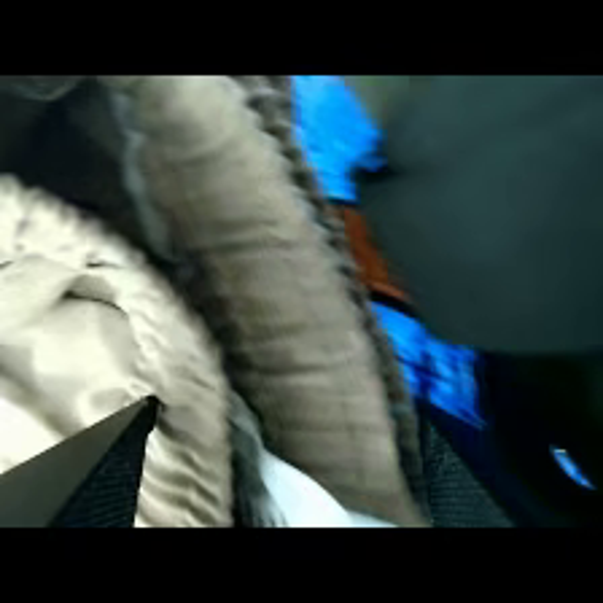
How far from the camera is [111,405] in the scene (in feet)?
0.611

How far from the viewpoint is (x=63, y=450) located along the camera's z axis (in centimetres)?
13.0

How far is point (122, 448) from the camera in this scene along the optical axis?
143mm

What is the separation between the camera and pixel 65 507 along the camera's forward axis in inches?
4.51

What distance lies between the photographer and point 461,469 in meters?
0.135

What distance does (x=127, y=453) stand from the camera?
0.480ft

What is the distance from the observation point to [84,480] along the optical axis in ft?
0.400

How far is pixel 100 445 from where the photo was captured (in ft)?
0.441

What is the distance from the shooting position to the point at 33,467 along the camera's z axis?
0.122m
